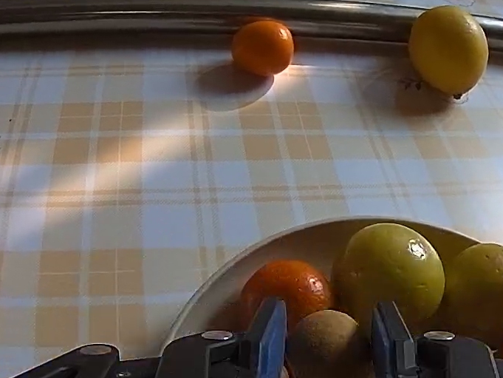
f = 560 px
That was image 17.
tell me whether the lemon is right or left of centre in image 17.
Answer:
right
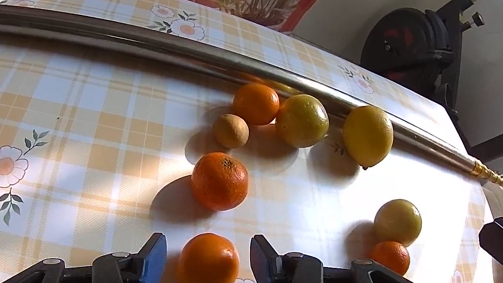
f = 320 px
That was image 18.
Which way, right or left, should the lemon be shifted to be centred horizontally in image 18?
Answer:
left
